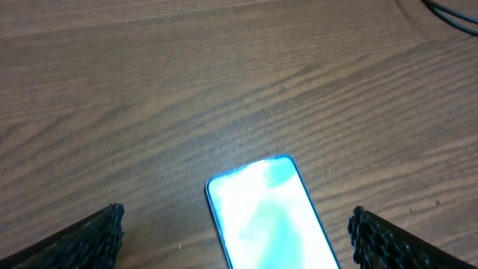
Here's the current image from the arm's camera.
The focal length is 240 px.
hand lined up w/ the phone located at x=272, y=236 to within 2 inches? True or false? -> false
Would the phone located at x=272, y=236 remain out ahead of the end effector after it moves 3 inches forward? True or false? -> false
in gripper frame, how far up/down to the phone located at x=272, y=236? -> 2.8 inches down
